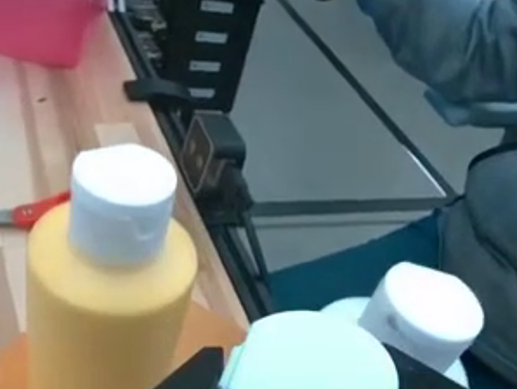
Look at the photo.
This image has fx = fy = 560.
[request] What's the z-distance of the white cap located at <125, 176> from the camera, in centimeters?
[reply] 14 cm
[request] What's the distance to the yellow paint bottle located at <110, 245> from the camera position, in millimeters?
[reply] 147 mm
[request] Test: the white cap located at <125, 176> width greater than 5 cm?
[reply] No
